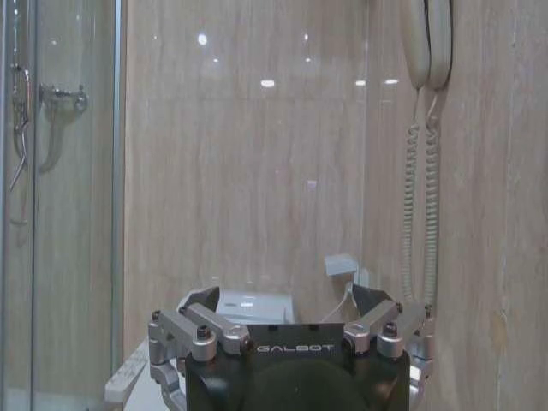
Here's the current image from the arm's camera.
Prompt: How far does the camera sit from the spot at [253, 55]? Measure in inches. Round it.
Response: 47 inches from the camera.

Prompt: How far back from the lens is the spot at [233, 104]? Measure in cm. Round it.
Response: Roughly 121 centimeters from the viewpoint.

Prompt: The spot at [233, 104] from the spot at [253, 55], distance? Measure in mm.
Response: Around 180 millimeters.

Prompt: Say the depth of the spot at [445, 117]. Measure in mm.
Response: Around 470 millimeters.

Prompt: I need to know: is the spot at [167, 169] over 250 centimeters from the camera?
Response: No.

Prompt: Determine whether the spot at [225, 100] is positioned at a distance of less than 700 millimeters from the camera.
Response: No.

